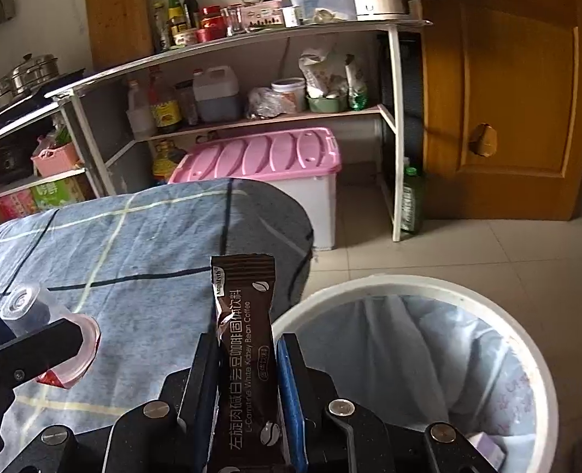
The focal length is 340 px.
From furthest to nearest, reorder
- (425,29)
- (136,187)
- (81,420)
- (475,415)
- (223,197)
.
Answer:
(136,187) → (425,29) → (223,197) → (475,415) → (81,420)

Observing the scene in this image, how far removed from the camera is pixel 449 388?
0.950 feet

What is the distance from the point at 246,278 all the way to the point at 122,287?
246 millimetres

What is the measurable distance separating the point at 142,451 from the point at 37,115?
123.0cm

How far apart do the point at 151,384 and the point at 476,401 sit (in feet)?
0.965

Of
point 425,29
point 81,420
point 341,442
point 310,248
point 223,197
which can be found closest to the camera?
point 341,442

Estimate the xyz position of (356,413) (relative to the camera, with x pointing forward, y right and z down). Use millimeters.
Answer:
(75, 18, 44)

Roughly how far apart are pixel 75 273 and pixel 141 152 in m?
1.143

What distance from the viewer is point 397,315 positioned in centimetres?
29.3

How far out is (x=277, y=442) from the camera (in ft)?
0.313

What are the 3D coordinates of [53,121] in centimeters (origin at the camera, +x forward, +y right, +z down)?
(95.4, -84.6, -44.5)

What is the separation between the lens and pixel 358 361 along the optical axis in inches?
11.98

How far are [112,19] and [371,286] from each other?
1.447 m

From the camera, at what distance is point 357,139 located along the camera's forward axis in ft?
4.392

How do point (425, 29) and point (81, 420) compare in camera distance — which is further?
point (425, 29)

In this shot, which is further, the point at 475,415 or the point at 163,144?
the point at 163,144

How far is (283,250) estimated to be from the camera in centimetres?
47.3

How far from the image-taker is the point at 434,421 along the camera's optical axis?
11.80 inches

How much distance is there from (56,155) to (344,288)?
1.145 m

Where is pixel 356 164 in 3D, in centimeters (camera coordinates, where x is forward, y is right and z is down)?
(140.9, 28.3, -30.7)

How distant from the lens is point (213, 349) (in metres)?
0.105

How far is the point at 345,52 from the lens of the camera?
3.708 ft

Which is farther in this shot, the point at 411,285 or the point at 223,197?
the point at 223,197
